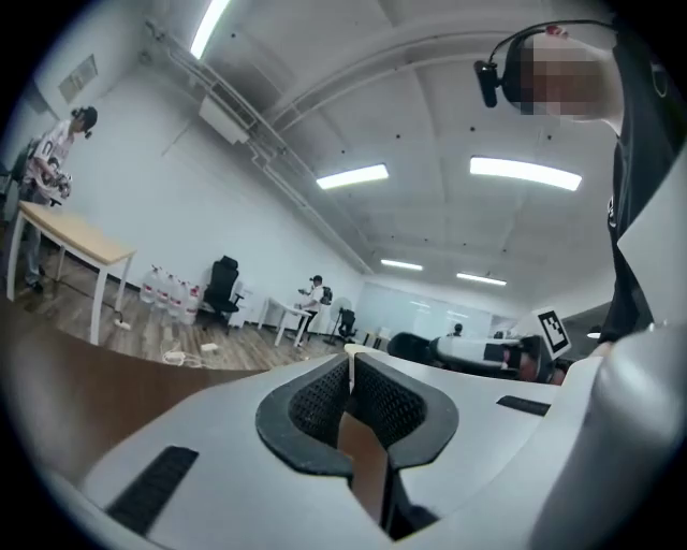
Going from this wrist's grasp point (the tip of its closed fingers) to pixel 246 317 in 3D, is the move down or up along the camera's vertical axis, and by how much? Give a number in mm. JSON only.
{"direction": "down", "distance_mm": 868}

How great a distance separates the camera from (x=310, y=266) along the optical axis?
4.24 meters

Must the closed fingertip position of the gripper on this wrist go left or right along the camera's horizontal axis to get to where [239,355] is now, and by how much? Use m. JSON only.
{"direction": "left", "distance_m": 1.493}

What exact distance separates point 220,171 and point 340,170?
2330 mm

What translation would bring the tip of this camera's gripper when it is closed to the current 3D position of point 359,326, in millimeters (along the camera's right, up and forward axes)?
(350, -1812, 5517)

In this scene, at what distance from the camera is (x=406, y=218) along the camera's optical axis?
3891 mm

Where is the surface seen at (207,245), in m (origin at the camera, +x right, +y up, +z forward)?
(-2.424, 0.488, 2.249)

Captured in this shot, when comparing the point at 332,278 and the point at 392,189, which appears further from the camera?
the point at 332,278

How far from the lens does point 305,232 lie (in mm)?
3921

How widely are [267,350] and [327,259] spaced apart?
9.777 ft

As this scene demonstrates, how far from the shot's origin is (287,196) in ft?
10.87

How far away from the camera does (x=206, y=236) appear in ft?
7.25

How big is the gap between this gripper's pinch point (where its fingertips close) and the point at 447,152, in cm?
299.6

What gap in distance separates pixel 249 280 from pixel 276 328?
4.600ft

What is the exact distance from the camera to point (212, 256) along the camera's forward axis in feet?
7.68

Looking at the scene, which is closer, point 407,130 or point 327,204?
point 407,130

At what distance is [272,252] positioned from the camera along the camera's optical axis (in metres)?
3.30

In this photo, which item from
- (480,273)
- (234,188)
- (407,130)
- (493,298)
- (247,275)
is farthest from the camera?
(480,273)

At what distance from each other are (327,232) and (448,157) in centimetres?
302.0

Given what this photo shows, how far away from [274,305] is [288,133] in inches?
143.77

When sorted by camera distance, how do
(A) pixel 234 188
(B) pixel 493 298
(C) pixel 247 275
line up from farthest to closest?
(B) pixel 493 298 → (C) pixel 247 275 → (A) pixel 234 188

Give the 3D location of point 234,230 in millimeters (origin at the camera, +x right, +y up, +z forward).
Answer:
(-2113, 804, 2584)

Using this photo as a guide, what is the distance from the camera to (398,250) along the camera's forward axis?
5.58 metres

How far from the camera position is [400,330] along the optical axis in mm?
4930

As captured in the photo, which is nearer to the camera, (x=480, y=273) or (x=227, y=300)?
(x=227, y=300)

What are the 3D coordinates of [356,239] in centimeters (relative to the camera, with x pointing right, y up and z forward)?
(26.6, 117.8, 539.1)

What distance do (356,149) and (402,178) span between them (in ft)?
3.30
